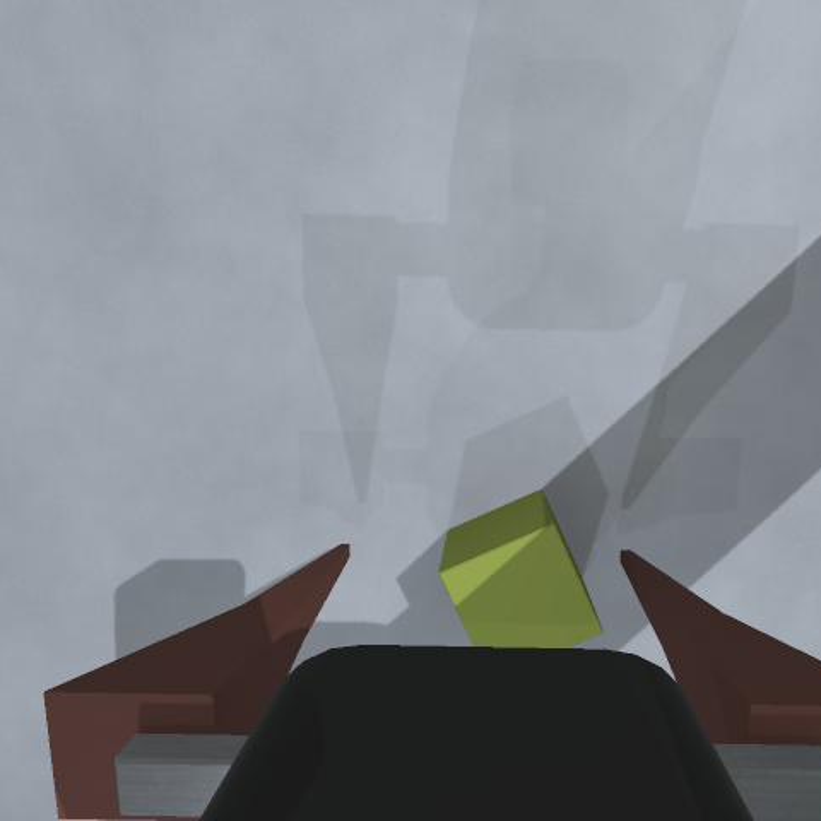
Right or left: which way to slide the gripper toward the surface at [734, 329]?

right

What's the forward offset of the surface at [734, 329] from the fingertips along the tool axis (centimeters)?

about 1.6 centimeters

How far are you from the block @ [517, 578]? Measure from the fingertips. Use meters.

about 0.023 meters

